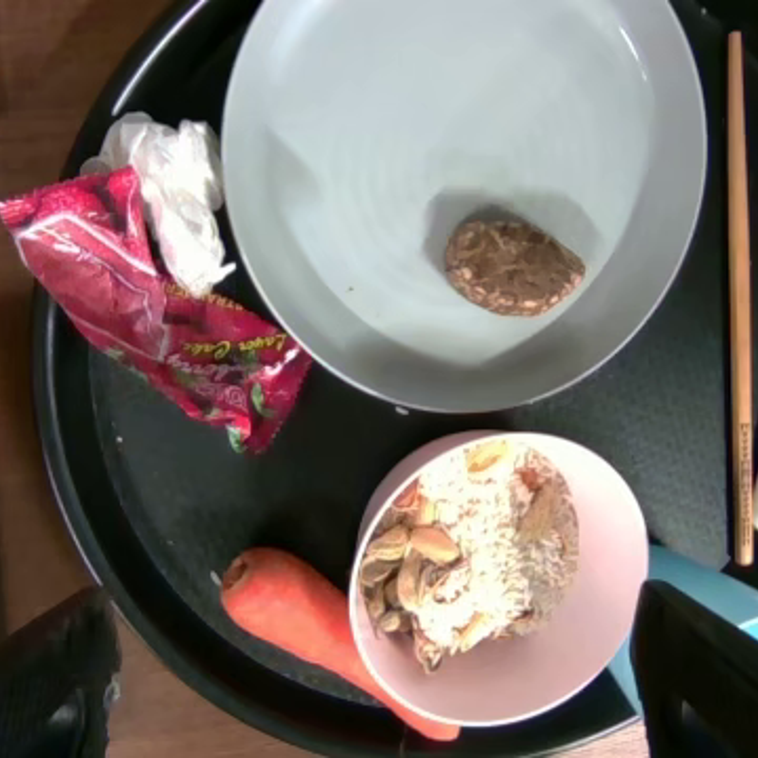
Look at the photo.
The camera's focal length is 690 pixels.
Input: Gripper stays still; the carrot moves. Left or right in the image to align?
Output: right
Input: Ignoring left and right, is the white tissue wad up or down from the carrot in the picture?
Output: up
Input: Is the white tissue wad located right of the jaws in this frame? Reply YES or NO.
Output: NO
